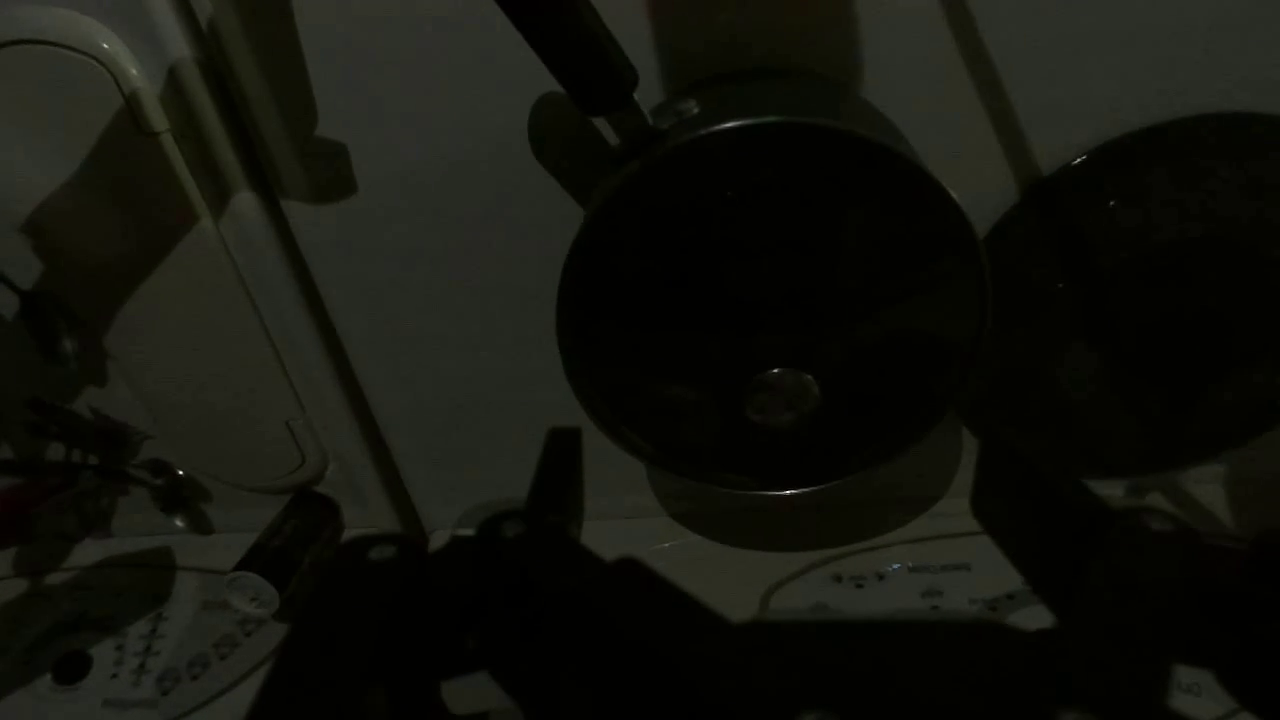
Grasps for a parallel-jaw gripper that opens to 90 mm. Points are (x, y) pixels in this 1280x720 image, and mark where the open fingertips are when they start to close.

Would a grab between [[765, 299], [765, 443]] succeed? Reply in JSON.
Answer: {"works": true}

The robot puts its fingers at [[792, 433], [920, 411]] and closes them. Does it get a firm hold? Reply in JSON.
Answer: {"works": false, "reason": "misses"}

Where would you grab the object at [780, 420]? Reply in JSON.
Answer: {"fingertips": [[715, 384], [843, 363]]}

